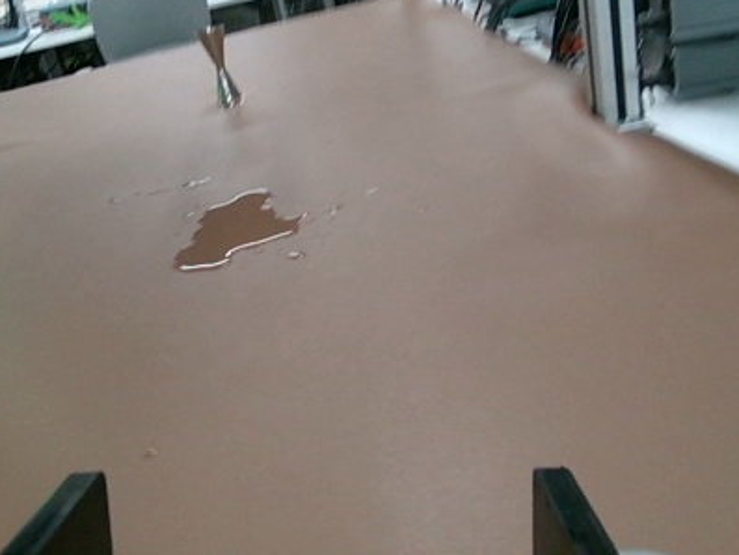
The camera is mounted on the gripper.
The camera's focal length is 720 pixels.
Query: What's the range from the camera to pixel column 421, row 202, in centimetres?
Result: ~66.6 centimetres
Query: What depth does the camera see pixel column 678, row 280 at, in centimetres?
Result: ~47.4 centimetres
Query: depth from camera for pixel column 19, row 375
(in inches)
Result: ~21.8 inches
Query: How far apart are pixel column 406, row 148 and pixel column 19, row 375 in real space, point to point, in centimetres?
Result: ~44.7 centimetres
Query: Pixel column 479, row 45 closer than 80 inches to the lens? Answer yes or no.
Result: yes
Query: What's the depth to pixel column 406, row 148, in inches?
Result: ~31.2 inches
